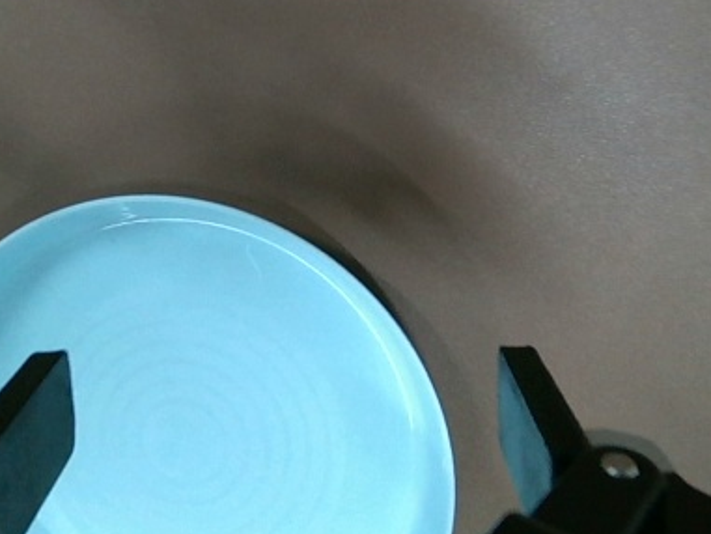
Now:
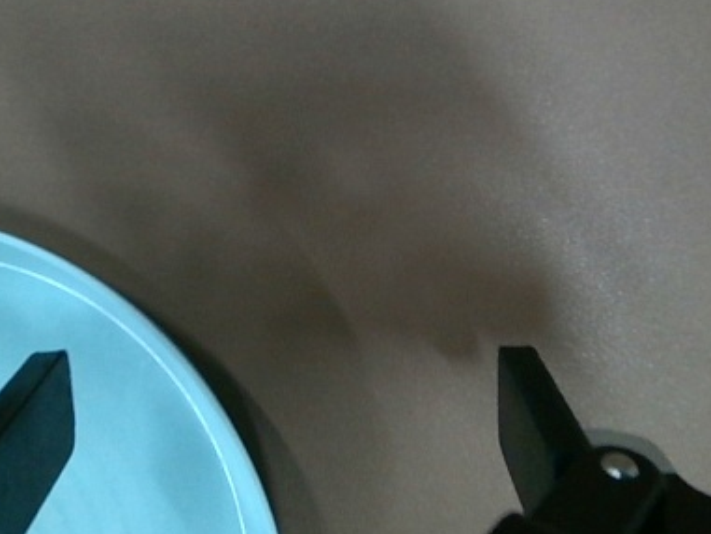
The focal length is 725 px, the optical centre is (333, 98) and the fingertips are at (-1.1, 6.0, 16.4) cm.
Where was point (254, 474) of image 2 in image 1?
[399, 331]
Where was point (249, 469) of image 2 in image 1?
[394, 329]
